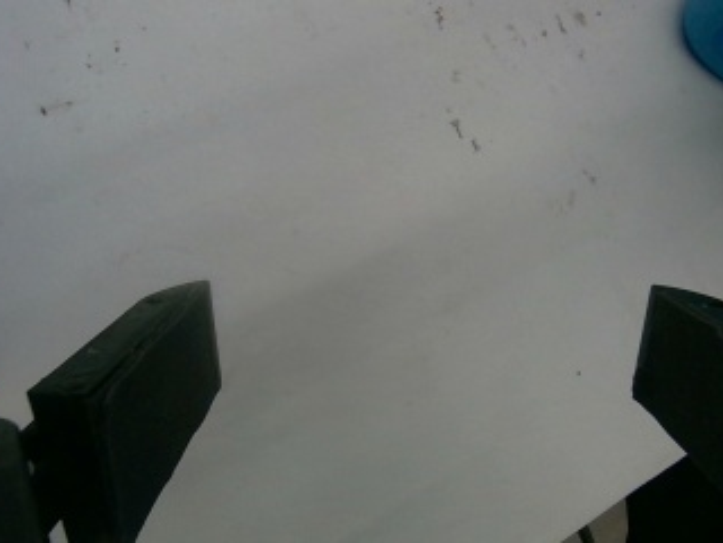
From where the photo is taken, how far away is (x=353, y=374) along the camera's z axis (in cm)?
17.4

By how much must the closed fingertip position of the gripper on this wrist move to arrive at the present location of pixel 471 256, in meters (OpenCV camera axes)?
(0.028, -0.012, 0.074)

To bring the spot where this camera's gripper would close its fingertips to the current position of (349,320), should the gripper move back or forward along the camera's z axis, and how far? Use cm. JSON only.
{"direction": "forward", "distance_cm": 6.3}

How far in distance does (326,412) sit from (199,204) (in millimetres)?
84

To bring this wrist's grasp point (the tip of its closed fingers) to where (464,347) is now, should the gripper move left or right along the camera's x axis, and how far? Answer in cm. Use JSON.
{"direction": "right", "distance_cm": 2.5}

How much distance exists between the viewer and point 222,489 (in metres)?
0.163

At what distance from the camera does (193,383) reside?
3.51 inches

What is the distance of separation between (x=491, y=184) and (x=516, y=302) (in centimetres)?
4.7

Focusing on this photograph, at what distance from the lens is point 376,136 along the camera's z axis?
182 mm

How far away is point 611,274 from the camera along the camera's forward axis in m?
0.197

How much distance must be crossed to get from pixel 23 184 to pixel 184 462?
0.340 feet

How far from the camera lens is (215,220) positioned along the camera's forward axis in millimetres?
169

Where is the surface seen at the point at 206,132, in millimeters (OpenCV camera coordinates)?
(-53, -48, 170)

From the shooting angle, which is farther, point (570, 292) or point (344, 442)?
point (570, 292)

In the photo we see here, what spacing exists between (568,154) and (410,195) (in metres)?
0.071

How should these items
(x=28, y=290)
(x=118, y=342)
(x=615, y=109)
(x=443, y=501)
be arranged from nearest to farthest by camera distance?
1. (x=118, y=342)
2. (x=28, y=290)
3. (x=443, y=501)
4. (x=615, y=109)

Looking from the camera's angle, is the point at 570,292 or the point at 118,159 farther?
the point at 570,292

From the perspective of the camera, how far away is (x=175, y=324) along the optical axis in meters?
0.081

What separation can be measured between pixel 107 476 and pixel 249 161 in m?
0.127

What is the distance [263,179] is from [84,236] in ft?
0.199

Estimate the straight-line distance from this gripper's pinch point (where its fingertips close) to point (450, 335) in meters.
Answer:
0.075

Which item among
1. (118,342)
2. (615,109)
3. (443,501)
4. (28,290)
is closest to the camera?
(118,342)

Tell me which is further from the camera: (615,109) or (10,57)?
(615,109)

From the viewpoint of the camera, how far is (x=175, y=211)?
0.546ft

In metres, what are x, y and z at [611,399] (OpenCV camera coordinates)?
(0.100, 0.051, 0.193)

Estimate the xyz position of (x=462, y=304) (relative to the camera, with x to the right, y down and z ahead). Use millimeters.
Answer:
(38, 12, 184)

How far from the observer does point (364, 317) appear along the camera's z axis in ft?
0.579
